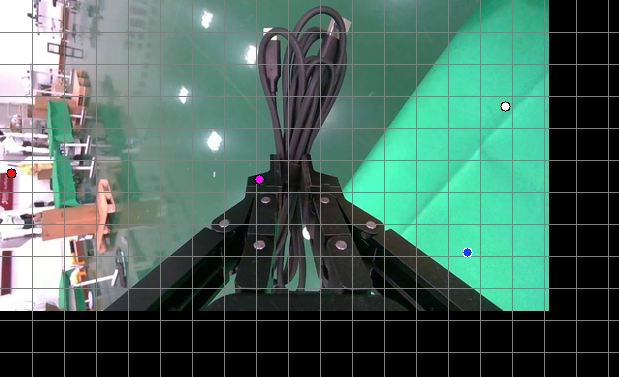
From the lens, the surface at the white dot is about 31.7 cm away.
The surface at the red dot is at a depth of 294.5 cm.
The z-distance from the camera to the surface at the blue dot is 35.0 cm.
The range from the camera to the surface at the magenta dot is 14.2 cm.
